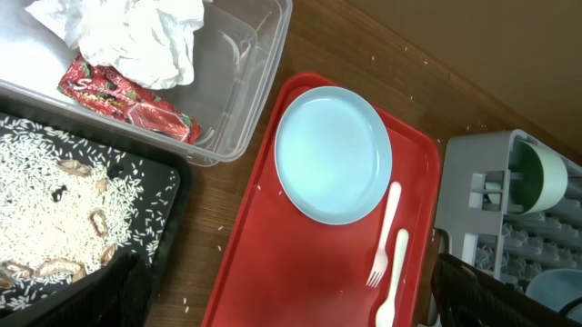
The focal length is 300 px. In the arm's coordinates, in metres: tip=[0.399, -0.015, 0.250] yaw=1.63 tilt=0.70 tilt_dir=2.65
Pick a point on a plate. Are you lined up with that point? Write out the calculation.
Plate: pixel (332, 140)
Where the gripper would land if lowered straight down: (196, 219)
Error right in the picture ≈ 0.175 m
Error up in the picture ≈ 0.106 m
Picture right, in the arm's axes = (cos(yaw), sin(yaw)) = (cos(1.63), sin(1.63)) = (-0.059, 0.998)
Picture up, in the arm's axes = (-sin(yaw), cos(yaw)) = (-0.998, -0.059)
Move = error right * picture right + error up * picture up = 0.175 * (-0.059, 0.998) + 0.106 * (-0.998, -0.059) = (-0.116, 0.168) m
New position = tip + move = (0.399, -0.015) + (-0.116, 0.168) = (0.283, 0.153) m
Length of the move = sqrt((-0.116)^2 + 0.168^2) = 0.204 m
Lined up (within 0.02 m)? 0.204 >= 0.02, so no
